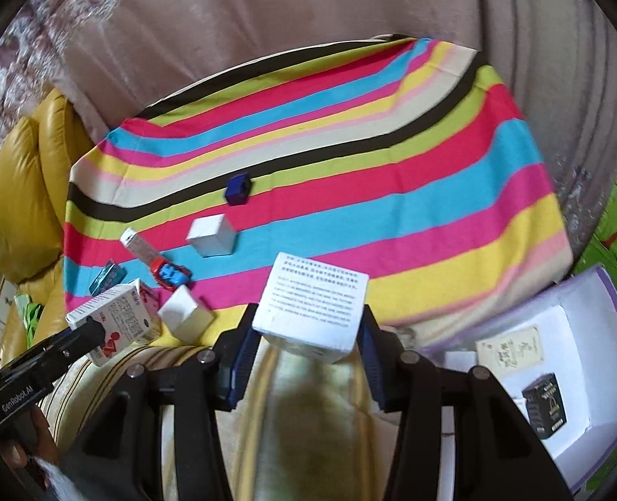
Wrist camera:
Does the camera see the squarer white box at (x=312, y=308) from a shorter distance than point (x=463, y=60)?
yes
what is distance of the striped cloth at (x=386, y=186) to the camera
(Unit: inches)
about 11.9 in
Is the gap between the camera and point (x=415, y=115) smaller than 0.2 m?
no
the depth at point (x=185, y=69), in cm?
about 46.0 cm
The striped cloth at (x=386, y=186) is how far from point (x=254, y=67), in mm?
about 477 mm
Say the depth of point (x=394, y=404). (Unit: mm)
about 62 mm
